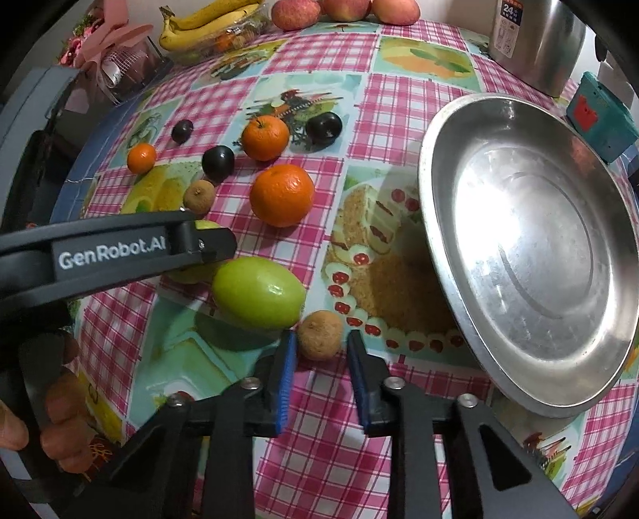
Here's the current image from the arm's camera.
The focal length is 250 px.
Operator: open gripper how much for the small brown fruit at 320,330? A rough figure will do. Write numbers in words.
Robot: Two centimetres
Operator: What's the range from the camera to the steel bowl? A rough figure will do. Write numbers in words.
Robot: Twelve centimetres
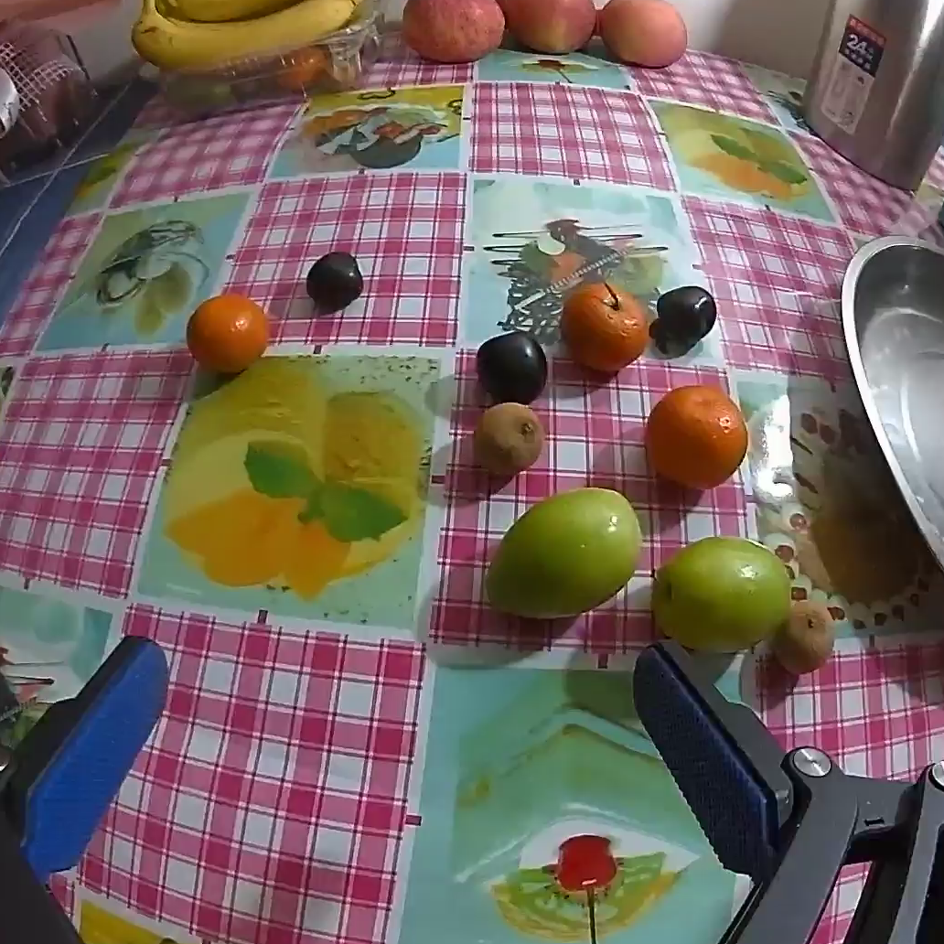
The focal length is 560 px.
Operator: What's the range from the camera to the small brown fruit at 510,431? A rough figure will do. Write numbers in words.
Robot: Nineteen centimetres
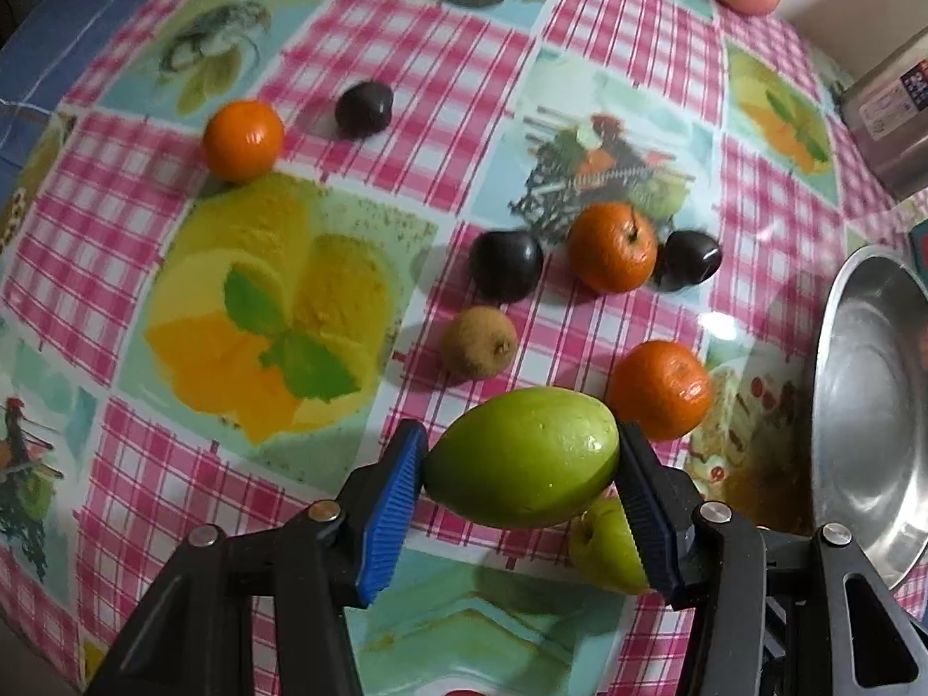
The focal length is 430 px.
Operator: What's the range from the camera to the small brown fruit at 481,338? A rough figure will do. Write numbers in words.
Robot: Fourteen centimetres
